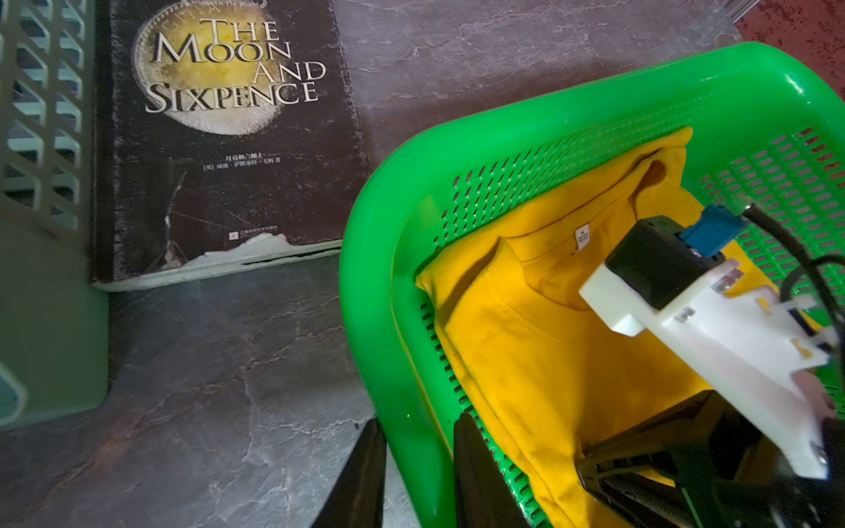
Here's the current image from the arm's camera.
[request] Do you know how far the fingertips are from the dark book seen at 229,137, in millimeters? No need to be exact. Answer in a sentence.
[reply] The gap is 194 mm.
[request] How far left or right of the fingertips is the mustard-yellow t-shirt seen at 540,366, in millimeters? No need to be exact. Tell me briefly.
[reply] About 75 mm right, I think.
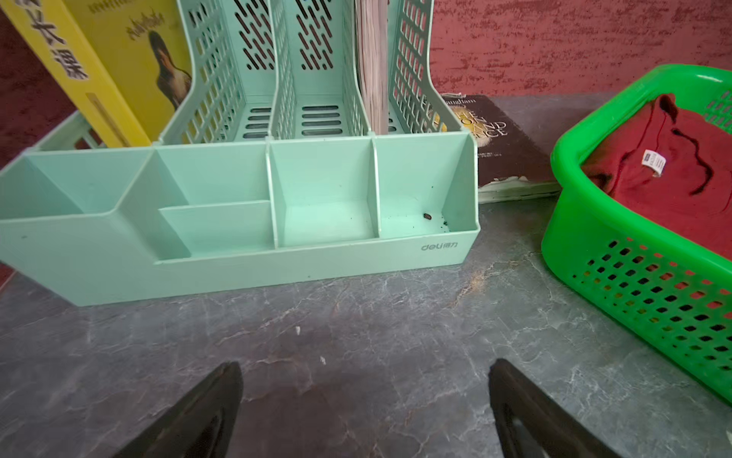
[request] Do you know how far the fingertips are from the mint organizer seen at 277,262, in millimeters? No need to be exact. Answer in a sentence.
[reply] The gap is 125 mm.
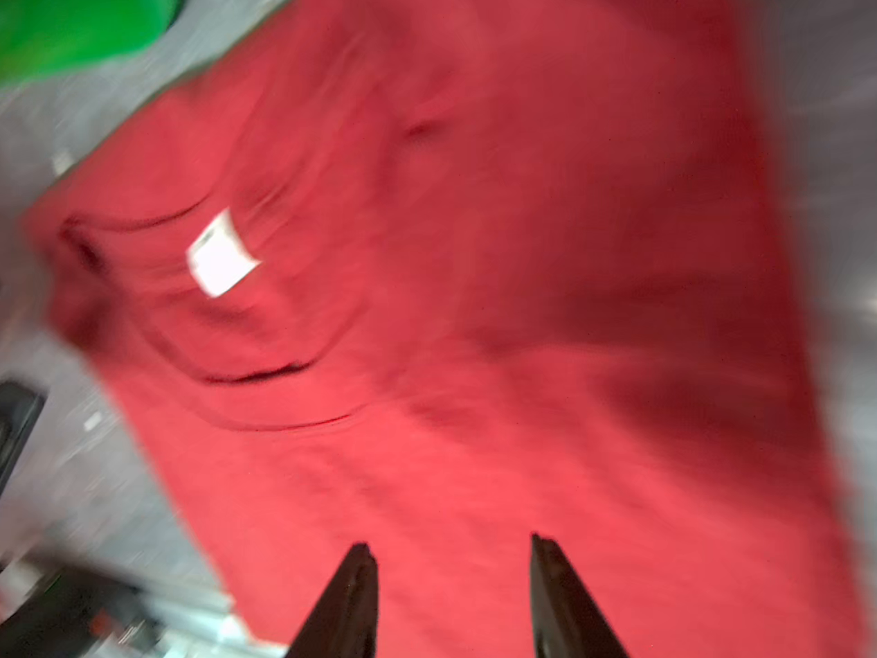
[request] Do you know how far the fingertips are from the cloth seen at 508,257, in millimeters? No need to be exact. Answer in a sentence.
[reply] The gap is 71 mm.
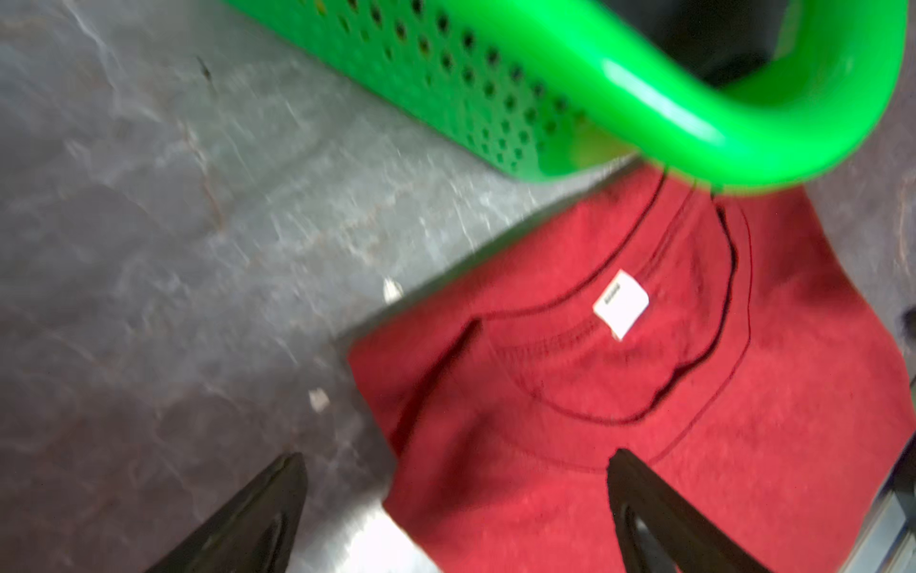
[request] Do you know how far the fingertips are from the cloth seen at 645,397, in millimeters? No need to be exact. Answer in a sentence.
[reply] The gap is 107 mm.
